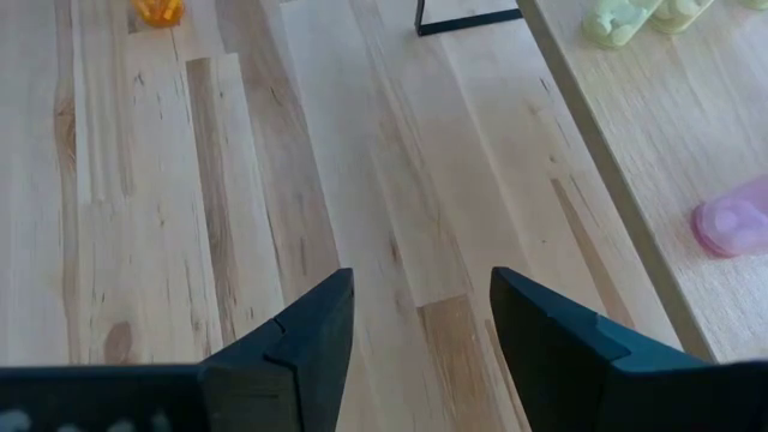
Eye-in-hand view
- Reading the picture downward from its upper edge, which comes last, the pale yellow bottle seen at 617,17 or the pink bottle seen at 729,217?
- The pink bottle
- Would turning the camera right reduce the error in centring the pale yellow bottle seen at 617,17?
- Yes
- Which side of the pink bottle seen at 729,217 do I nudge, left or right, so it ends up closer to the middle of the image?
- Right
